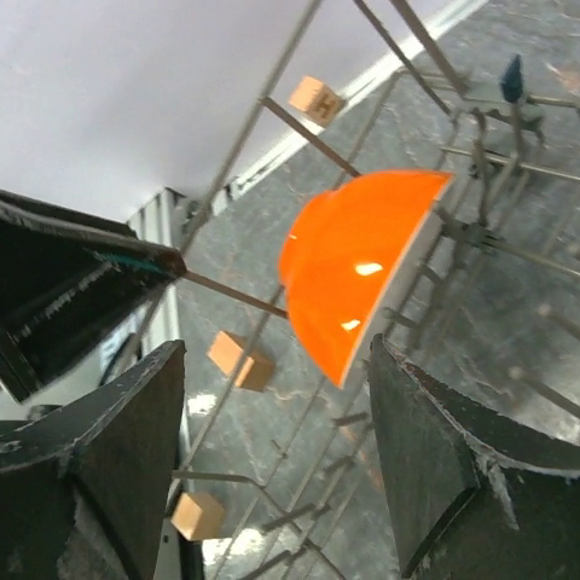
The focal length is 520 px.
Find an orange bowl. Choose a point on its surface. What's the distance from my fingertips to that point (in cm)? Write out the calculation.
Where the fingertips would meet: at (275, 350), depth ~ 15.0 cm
Orange bowl: at (357, 222), depth ~ 22.9 cm
Forward = object depth - fingertip depth = 22.9 - 15.0 = 7.9 cm
Right of the fingertips ~ 3.5 cm
Down from the fingertips ~ -4.7 cm
Total distance = sqrt(forward**2 + right**2 + down**2) = sqrt(7.9**2 + 3.5**2 + (-4.7)**2) = 9.8 cm
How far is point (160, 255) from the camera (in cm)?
21.9
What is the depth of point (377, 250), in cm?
21.4
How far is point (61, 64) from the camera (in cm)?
44.9
